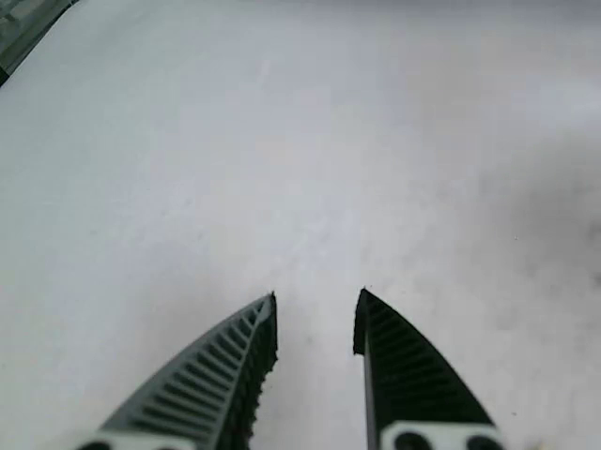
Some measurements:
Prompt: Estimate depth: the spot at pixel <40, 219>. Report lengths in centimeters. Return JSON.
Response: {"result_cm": 30.8}

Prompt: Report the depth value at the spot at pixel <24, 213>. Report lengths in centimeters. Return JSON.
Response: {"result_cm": 31.7}

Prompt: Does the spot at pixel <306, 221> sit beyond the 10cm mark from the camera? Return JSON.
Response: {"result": true}

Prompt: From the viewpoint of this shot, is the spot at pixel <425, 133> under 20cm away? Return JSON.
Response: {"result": false}

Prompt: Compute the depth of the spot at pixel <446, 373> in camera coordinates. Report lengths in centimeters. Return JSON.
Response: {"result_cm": 9.1}

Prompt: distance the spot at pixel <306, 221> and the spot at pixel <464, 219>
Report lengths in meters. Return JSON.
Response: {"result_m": 0.088}

